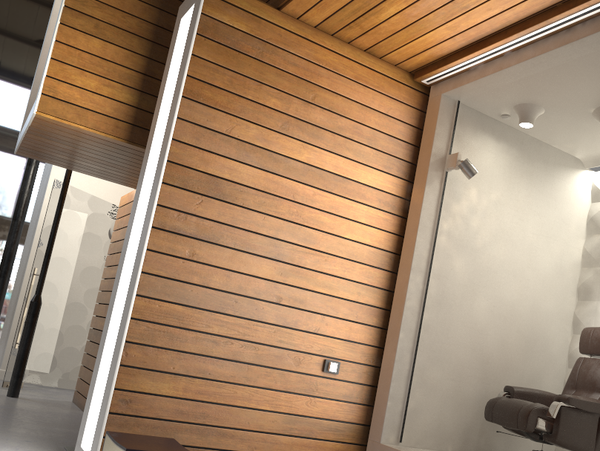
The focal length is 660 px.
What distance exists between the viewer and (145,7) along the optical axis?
516 cm

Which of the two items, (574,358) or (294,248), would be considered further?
(574,358)

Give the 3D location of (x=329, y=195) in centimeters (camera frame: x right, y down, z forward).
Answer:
(20, -20, 441)

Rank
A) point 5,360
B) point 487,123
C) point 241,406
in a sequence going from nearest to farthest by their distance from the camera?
point 241,406
point 487,123
point 5,360

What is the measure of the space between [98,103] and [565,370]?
162 inches

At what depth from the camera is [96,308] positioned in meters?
7.04

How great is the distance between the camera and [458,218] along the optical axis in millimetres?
4680

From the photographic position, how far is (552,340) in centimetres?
503

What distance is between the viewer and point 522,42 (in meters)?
3.97

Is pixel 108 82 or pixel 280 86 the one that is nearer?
pixel 280 86

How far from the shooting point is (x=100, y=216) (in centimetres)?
805

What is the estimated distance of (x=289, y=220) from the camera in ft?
14.0

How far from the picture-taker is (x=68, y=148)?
18.1 ft

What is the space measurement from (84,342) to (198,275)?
15.2 feet

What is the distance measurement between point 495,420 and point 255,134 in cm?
244

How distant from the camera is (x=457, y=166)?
454 centimetres

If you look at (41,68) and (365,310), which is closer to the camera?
(365,310)

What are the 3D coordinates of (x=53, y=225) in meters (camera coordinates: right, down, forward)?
(-2.51, 0.01, 6.80)

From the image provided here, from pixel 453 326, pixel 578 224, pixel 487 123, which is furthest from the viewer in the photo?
pixel 578 224

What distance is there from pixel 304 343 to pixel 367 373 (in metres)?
0.54

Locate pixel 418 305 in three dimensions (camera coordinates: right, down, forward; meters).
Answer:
(0.81, 0.55, 4.46)

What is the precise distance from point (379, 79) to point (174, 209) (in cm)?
176

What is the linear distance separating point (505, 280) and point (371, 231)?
1.15 m
